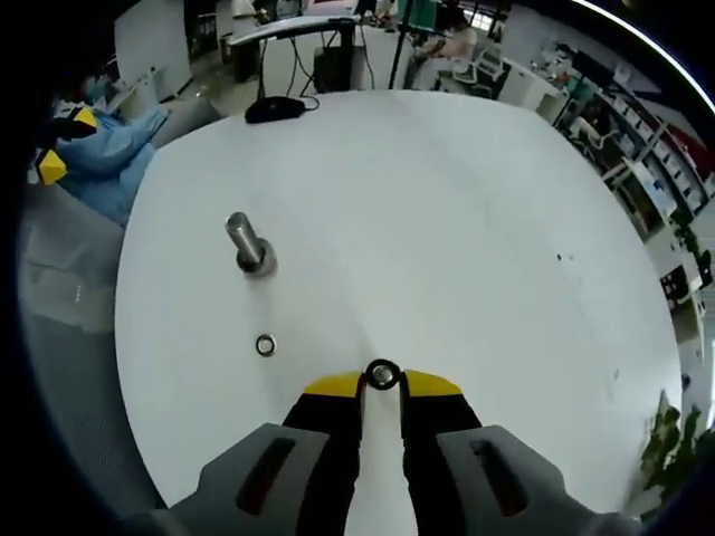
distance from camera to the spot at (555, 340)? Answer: 0.204m
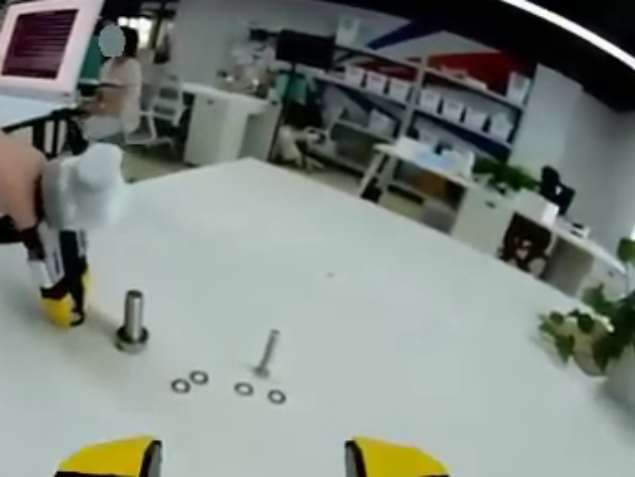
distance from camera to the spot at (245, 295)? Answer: 0.534m
